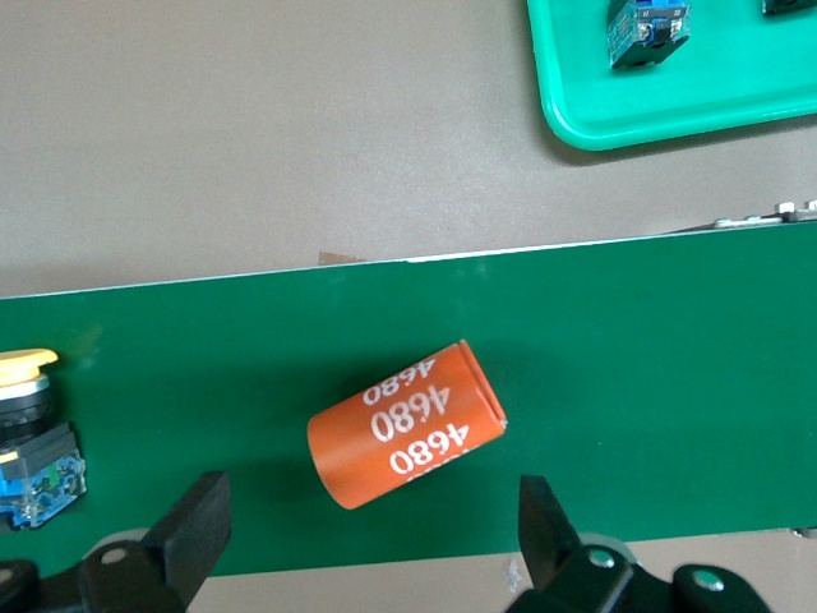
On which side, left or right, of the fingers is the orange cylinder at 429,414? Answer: Right.
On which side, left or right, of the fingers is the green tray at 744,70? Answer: Right.
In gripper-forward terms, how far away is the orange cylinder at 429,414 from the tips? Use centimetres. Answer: 2.3cm.
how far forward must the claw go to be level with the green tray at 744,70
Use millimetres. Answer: 150mm.
